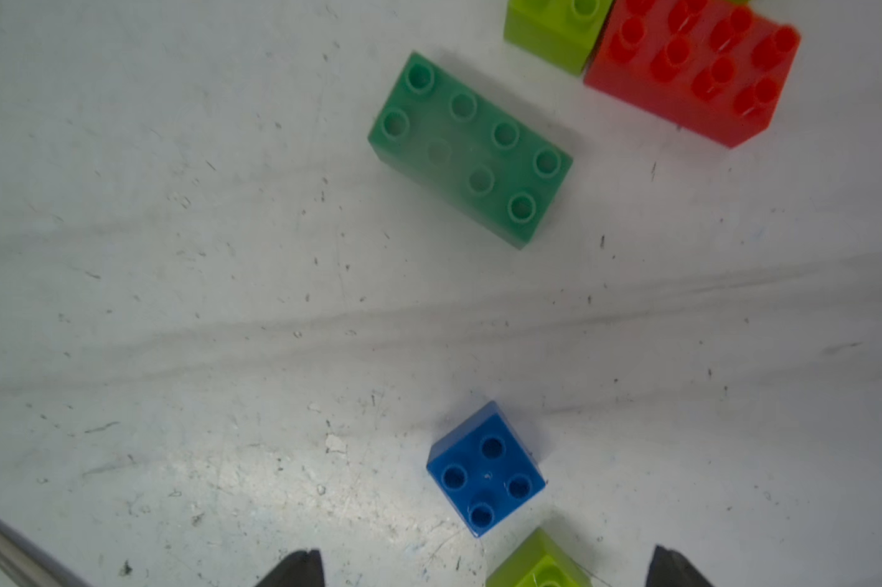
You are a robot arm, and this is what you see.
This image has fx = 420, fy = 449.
If you're looking at the blue square brick at (486, 471) in the image and want to look at the red brick at (694, 55) next, which way do you shift your gaze, right or left?
right

If the photo were rotated 180 degrees, which side of the red brick at (694, 55) would the blue square brick at (486, 471) be on, right or left?
right

